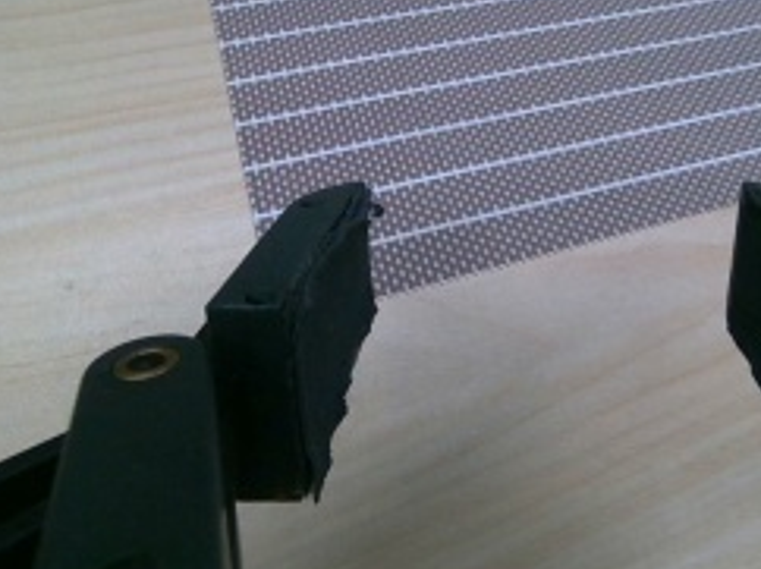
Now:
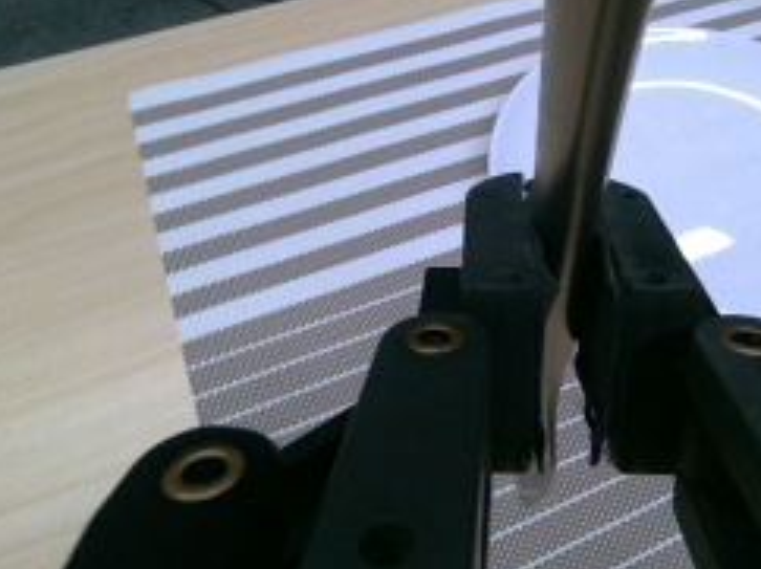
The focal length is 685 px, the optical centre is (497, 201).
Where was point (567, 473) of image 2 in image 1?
[683, 53]
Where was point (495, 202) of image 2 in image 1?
on the gripper
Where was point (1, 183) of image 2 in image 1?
out of view
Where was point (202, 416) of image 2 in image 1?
out of view
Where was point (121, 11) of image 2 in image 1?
out of view
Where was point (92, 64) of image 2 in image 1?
out of view
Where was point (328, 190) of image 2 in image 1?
out of view
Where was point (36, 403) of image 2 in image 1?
out of view
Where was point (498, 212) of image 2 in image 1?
on the gripper
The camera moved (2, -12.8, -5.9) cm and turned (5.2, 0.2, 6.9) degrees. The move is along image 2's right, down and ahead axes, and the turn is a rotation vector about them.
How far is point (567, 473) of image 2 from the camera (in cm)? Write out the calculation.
In image 1: (683, 53)
Lens distortion: small
With the camera's turn undone = (683, 53) rotated by (-5.2, -0.2, -6.9) degrees = (662, 96)
Disparity in y = 96 - 473 = -377 px
Pixels from centre = 96 - 201 = -105 px
Depth = (focal length * move down - pixels from centre * move ahead) / disparity = (685 * (-12.8) - (-105) * (-5.9)) / (-377) = (-8768 - 619.5) / (-377) = -9387.5 / (-377) = 24.9 cm
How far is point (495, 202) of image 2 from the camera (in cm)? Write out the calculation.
In image 1: it moves with the camera, so can't triangulate
Depth by eye ~ 9.7 cm
